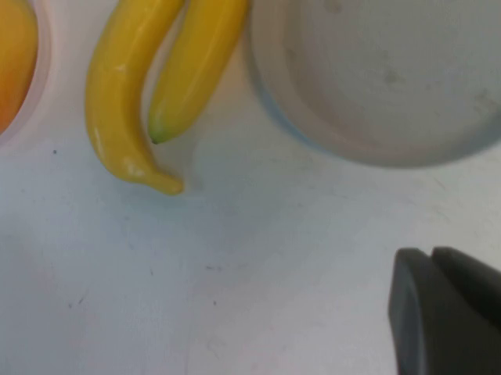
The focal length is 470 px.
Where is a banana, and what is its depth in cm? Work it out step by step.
Position in the image: (213, 25)
Edges: (168, 58), (219, 79)
Size in pixels = sqrt((219 - 168)**2 + (79 - 58)**2) = 55 px
True size ~ 3.7 cm
Depth = focal length * true size / size in pixels = 470 * 3.7 / 55 = 31.6 cm
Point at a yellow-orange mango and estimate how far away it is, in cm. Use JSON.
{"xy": [18, 19], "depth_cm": 37.5}
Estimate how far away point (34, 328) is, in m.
0.40
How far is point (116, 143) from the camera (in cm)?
32.7
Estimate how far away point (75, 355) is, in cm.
38.3
